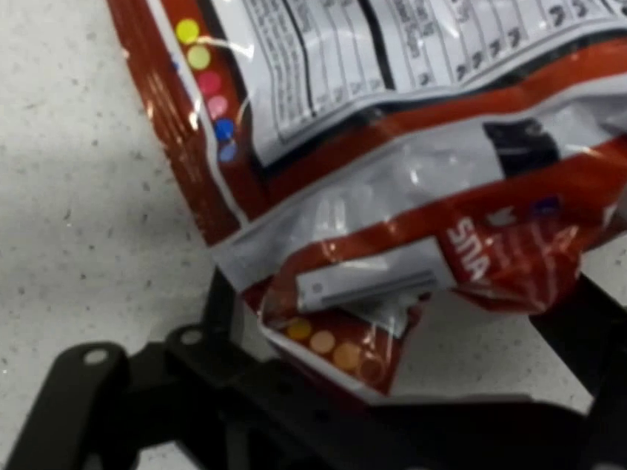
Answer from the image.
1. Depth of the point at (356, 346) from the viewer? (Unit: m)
0.112 m
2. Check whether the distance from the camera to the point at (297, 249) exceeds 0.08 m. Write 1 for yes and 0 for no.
1
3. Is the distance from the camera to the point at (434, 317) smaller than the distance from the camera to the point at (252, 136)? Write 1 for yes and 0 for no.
0
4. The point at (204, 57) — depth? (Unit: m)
0.130 m
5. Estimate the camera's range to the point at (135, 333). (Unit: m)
0.180 m
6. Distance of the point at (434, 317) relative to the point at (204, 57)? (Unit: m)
0.106 m
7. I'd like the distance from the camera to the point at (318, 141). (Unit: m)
0.114 m
